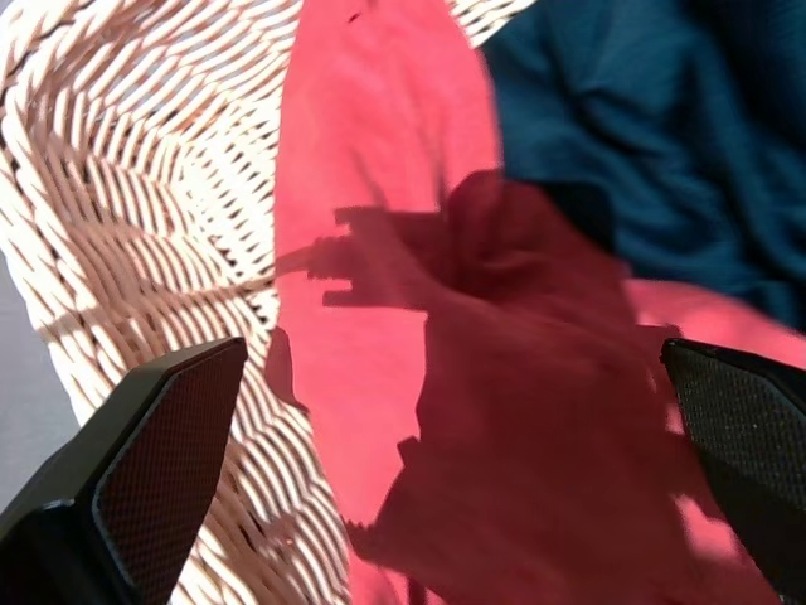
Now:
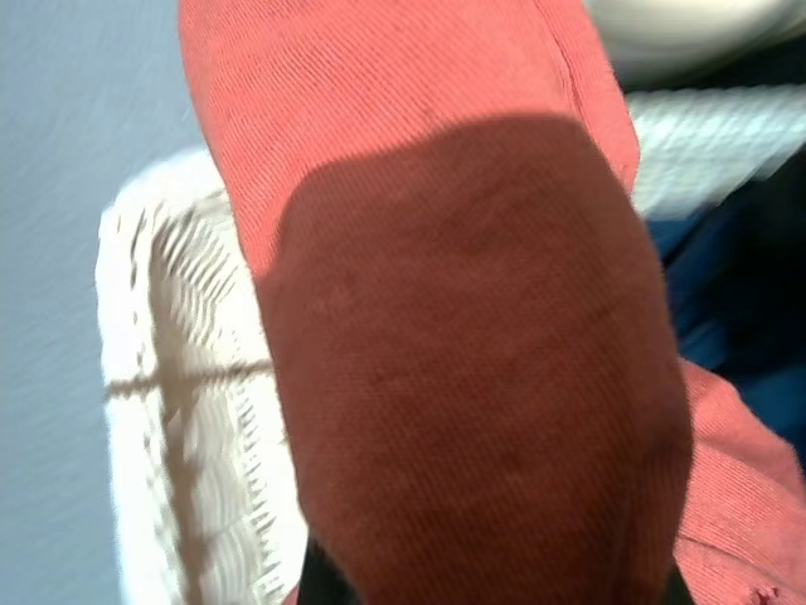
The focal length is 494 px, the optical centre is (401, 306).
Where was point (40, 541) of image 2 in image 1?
hidden
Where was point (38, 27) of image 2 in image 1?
out of view
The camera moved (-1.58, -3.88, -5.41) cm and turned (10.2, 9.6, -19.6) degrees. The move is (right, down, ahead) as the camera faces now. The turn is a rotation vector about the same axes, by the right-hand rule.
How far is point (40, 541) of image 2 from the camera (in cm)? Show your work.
Match in image 1: hidden, so can't triangulate
Estimated depth ≈ 51.0 cm
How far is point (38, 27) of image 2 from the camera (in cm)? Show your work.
Match in image 1: out of view, so can't triangulate
Estimated depth ≈ 67.3 cm
